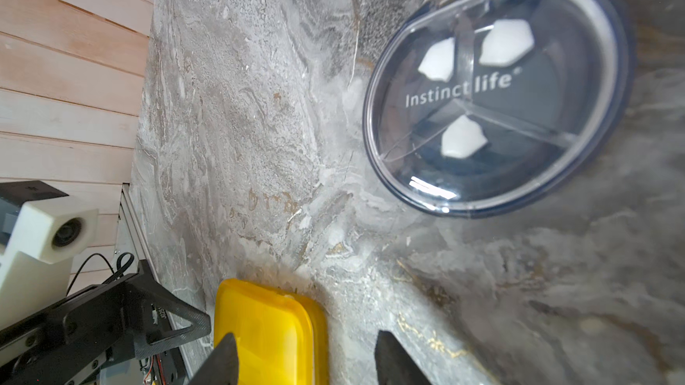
- Tell me how much farther the gripper must advance to line up with the round dark pillbox at 493,93. (Unit: cm) Number only.
= 2.7
- which direction should the robot hand go, and how much, to face the round dark pillbox at 493,93 straight on
(Unit: cm)
= right 5.8, up 7.8
